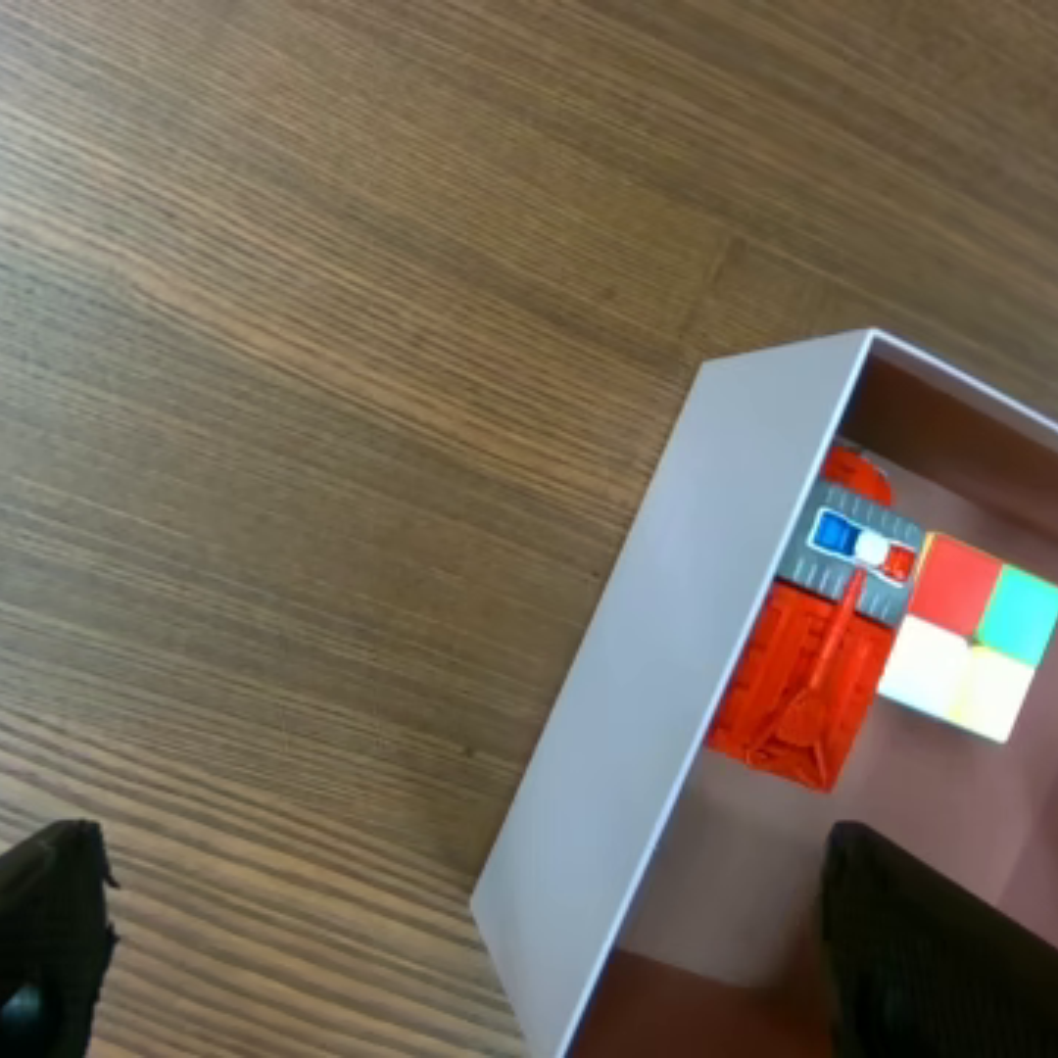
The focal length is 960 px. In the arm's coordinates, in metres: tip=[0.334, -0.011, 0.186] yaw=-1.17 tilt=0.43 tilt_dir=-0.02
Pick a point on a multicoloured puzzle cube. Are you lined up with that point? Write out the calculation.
Multicoloured puzzle cube: pixel (985, 606)
Going straight down, the gripper lands at: (346, 601)
Error right in the picture: about 0.179 m
Error up in the picture: about 0.001 m
Picture right, in the arm's axes = (cos(yaw), sin(yaw)) = (cos(-1.17), sin(-1.17)) = (0.390, -0.921)
Picture up, in the arm's axes = (-sin(yaw), cos(yaw)) = (0.921, 0.390)
Move = error right * picture right + error up * picture up = 0.179 * (0.390, -0.921) + 0.001 * (0.921, 0.390) = (0.071, -0.164) m
Goal = tip + move = (0.334, -0.011) + (0.071, -0.164) = (0.405, -0.175) m
Distance to move = sqrt(0.071^2 + (-0.164)^2) = 0.179 m
Lined up (within 0.02 m)? 0.179 >= 0.02, so no
